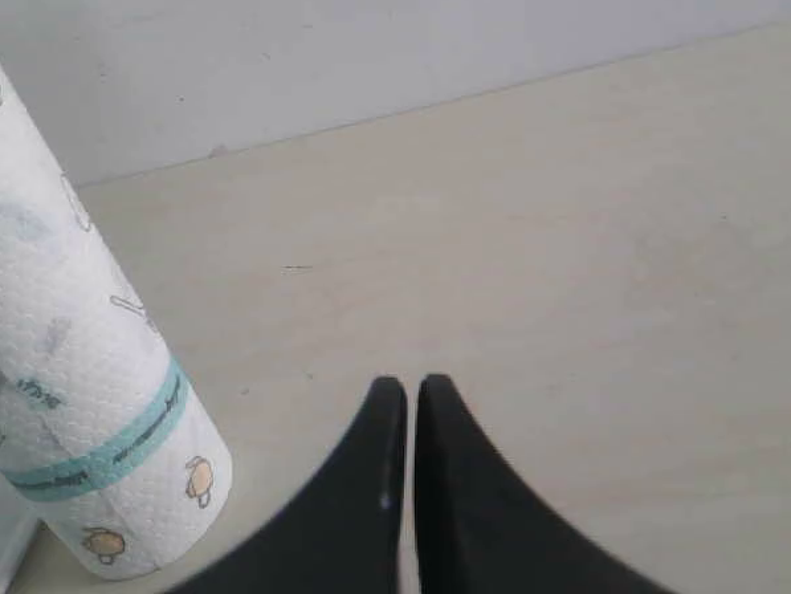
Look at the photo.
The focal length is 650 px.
How far in front of the end effector tip, along its axis, is the paper towel roll (inches)? A rough figure will do. Say it as you would aloud. -> five inches
Across and up/down, how far is the paper towel roll from where the TCP is pointing (inches)? A rough figure will do. Say it as you would aloud. -> five inches to the left, four inches down
